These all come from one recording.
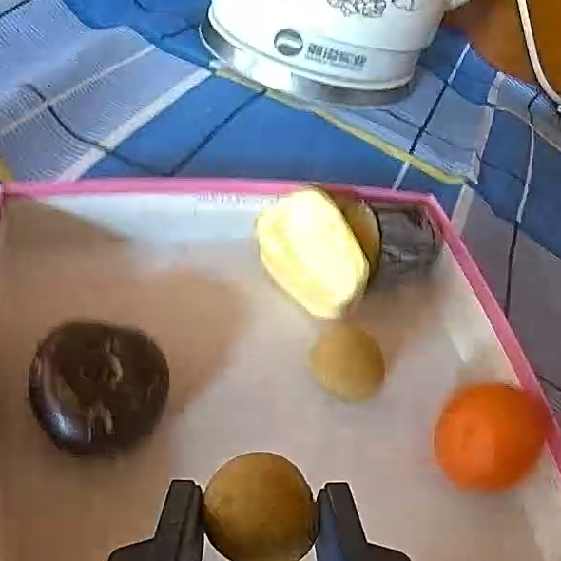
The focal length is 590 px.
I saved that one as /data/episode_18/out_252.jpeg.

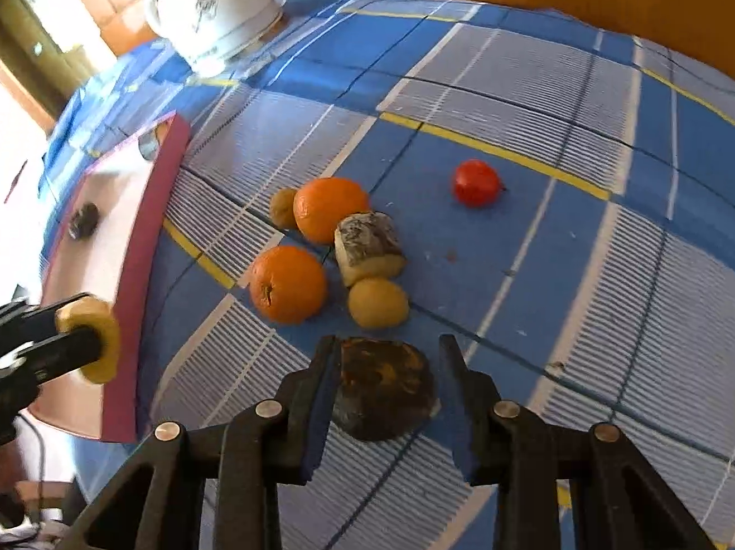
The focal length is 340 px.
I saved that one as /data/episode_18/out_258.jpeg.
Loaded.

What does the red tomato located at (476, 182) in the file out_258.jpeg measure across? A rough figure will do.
The red tomato located at (476, 182) in the file out_258.jpeg: about 3 cm.
